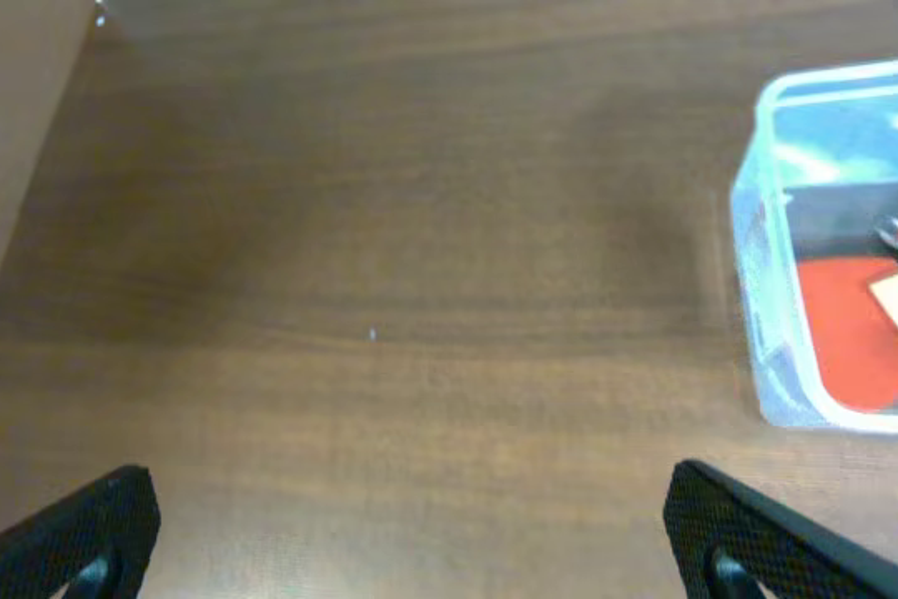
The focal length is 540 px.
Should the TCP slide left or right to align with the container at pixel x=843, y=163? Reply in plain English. Right, I think.
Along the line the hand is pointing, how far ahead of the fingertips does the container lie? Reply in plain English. Approximately 0.271m.
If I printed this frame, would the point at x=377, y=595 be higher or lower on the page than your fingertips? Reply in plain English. The point at x=377, y=595 is lower in the frame.
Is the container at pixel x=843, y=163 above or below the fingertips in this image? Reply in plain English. The container at pixel x=843, y=163 appears above the fingertips in the image.
